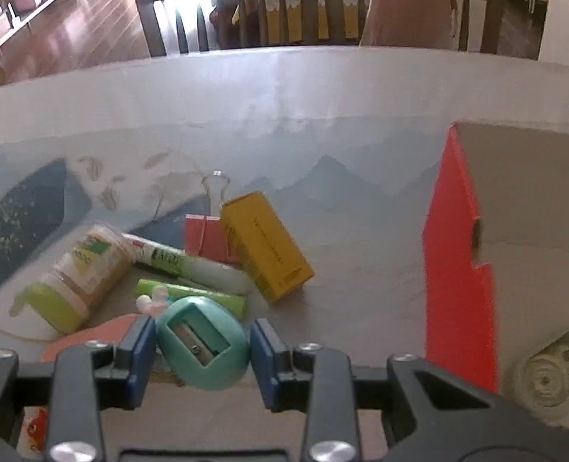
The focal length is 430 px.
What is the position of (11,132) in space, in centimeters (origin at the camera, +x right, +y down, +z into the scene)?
(-35.4, -13.3, 49.1)

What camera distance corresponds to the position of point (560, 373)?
0.234 meters

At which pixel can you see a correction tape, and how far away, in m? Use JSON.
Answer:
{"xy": [553, 362], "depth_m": 0.241}

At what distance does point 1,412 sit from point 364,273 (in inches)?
11.13

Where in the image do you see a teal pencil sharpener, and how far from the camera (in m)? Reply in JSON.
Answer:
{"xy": [203, 345], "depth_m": 0.132}

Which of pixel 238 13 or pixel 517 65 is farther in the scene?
pixel 238 13

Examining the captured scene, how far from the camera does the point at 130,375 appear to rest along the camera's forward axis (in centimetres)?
9.2

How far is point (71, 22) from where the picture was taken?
10.203 ft

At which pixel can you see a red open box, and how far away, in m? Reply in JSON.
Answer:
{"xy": [459, 271], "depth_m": 0.227}

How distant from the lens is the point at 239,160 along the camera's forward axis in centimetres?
41.6

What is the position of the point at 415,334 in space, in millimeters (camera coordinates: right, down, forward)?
(91, 69, 286)

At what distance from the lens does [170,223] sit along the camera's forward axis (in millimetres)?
364

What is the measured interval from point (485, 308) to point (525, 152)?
0.153 metres

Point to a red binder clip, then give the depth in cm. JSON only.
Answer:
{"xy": [209, 236], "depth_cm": 32.8}

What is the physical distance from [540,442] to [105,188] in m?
0.411

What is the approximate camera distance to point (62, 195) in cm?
39.8

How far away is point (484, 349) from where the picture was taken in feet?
0.548

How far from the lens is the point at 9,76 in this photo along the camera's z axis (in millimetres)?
2473

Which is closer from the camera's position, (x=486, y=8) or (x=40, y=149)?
(x=40, y=149)

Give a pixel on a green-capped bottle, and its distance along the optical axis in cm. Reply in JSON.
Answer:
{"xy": [76, 286], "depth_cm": 27.4}

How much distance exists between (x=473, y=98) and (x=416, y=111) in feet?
0.290

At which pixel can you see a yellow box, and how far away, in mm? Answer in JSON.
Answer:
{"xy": [267, 253], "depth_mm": 287}

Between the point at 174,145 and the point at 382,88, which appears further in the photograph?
the point at 382,88
